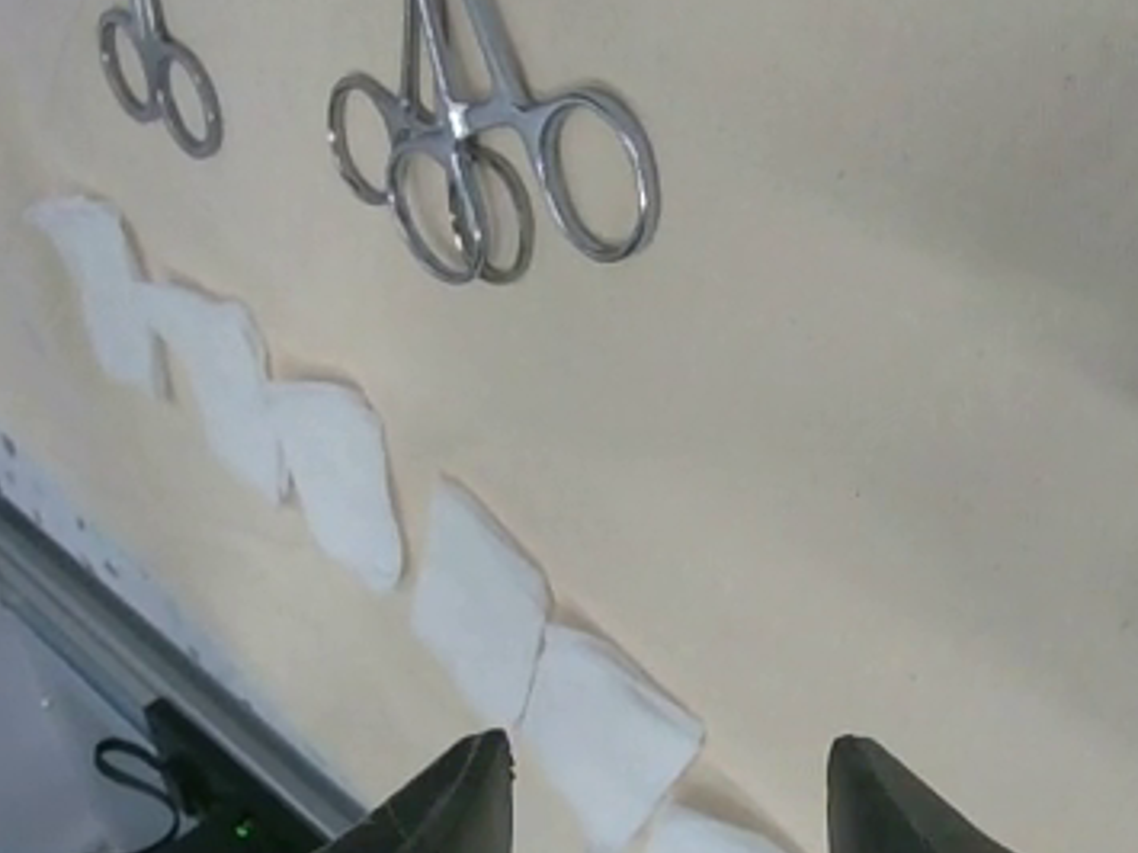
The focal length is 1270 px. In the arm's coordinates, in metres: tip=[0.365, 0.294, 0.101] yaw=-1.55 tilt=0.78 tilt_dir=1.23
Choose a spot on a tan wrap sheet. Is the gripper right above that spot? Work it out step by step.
Tan wrap sheet: at (1126, 383)
Where the gripper would land: (1039, 492)
Gap right in the picture ≈ 0.010 m
Gap up in the picture ≈ 0.023 m
Picture right, in the arm's axes = (cos(yaw), sin(yaw)) = (cos(-1.55), sin(-1.55)) = (0.021, -1.000)
Picture up, in the arm's axes = (-sin(yaw), cos(yaw)) = (1.000, 0.021)
Move = gap right × picture right + gap up × picture up = 0.010 × (0.021, -1.000) + 0.023 × (1.000, 0.021) = (0.023, -0.010) m
Goal = tip + move = (0.365, 0.294) + (0.023, -0.010) = (0.388, 0.284) m
Length of the move = √(0.023² + (-0.010)²) = 0.025 m
Lined up (within 0.02 m)? 0.025 ≥ 0.02, so no
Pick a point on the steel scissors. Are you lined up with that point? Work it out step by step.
Steel scissors: at (129, 27)
Where the gripper would land: (1039, 492)
Gap right in the picture ≈ -0.269 m
Gap up in the picture ≈ 0.036 m
Picture right, in the arm's axes = (cos(yaw), sin(yaw)) = (cos(-1.55), sin(-1.55)) = (0.021, -1.000)
Picture up, in the arm's axes = (-sin(yaw), cos(yaw)) = (1.000, 0.021)
Move = gap right × picture right + gap up × picture up = -0.269 × (0.021, -1.000) + 0.036 × (1.000, 0.021) = (0.030, 0.270) m
Goal = tip + move = (0.365, 0.294) + (0.030, 0.270) = (0.395, 0.564) m
Length of the move = √(0.030² + 0.270²) = 0.272 m
Lined up (within 0.02 m)? 0.272 ≥ 0.02, so no
